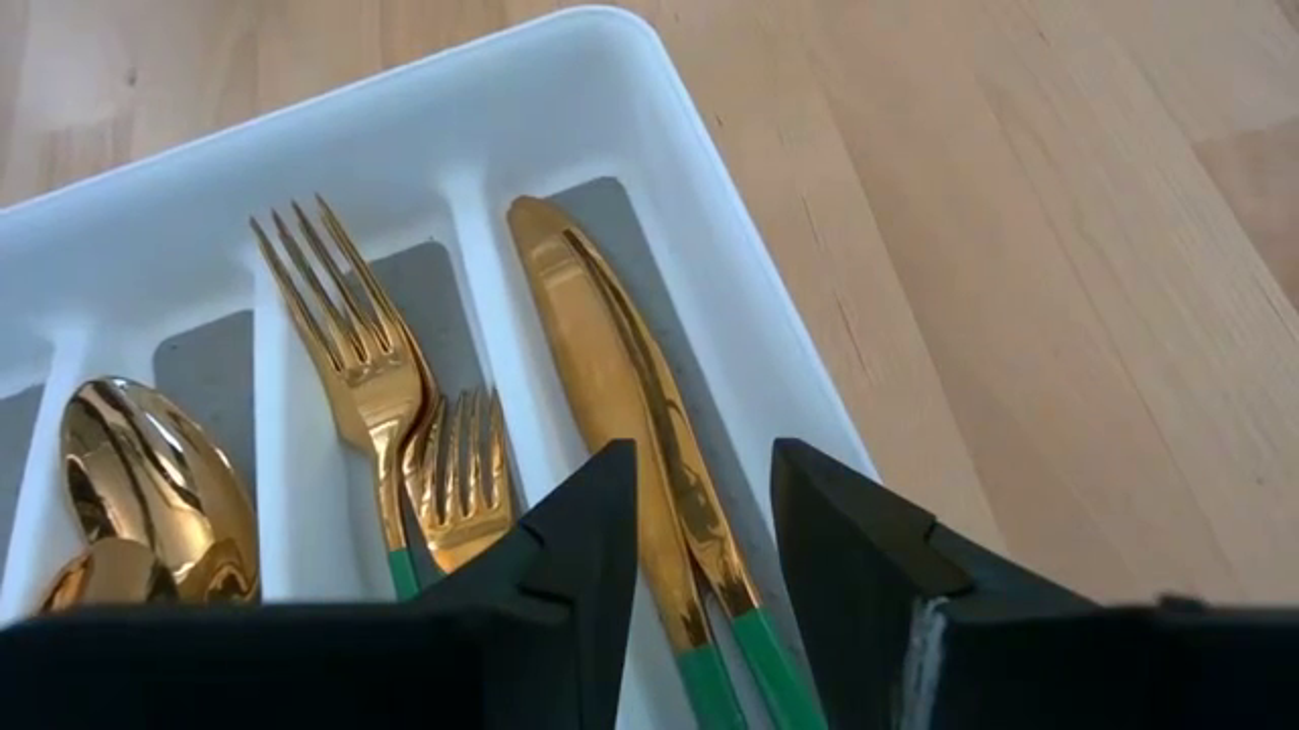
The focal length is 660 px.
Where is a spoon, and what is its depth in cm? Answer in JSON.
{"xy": [155, 485], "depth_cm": 15.2}
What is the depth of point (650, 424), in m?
0.17
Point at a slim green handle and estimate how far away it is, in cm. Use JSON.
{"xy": [398, 558], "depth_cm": 16.1}
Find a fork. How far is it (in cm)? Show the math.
Pixel: (368, 357)
Opposite edges: (330, 407), (423, 370)
Apparent span = sqrt((423 - 330)**2 + (407 - 370)**2) = 100 px
True span ~ 2.6 cm
Distance = focal length * true span / apparent span = 660 * 2.6 / 100 = 17.2 cm
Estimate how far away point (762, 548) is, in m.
0.16
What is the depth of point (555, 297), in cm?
18.5
